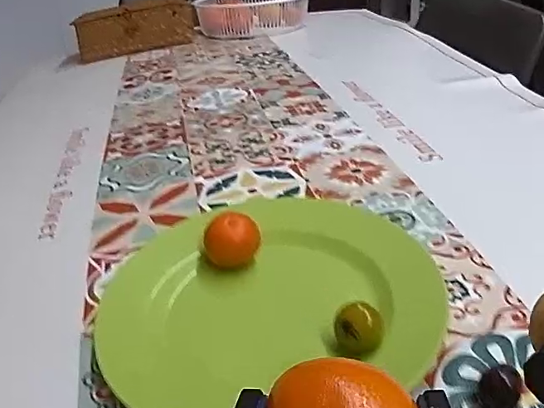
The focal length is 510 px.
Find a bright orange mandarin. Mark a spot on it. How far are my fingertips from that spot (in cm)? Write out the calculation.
Where the fingertips would meet: at (341, 407), depth ≈ 13.1 cm
Bright orange mandarin: at (230, 240), depth ≈ 34.1 cm
Ahead = object depth - fingertip depth = 34.1 - 13.1 = 21.0 cm
Right of the fingertips ≈ -7.6 cm
Down from the fingertips ≈ -5.8 cm
Straight-line distance = √(ahead² + right² + down²) = √(21.0² + (-7.6)² + (-5.8)²) = 23.1 cm
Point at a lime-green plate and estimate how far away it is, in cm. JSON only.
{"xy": [182, 342], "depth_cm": 30.4}
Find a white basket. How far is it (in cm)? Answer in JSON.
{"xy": [253, 10], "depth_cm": 94.6}
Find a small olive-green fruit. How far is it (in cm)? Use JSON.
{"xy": [357, 327], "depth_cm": 28.3}
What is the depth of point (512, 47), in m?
0.74
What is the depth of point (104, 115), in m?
0.65
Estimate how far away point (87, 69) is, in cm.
88.9
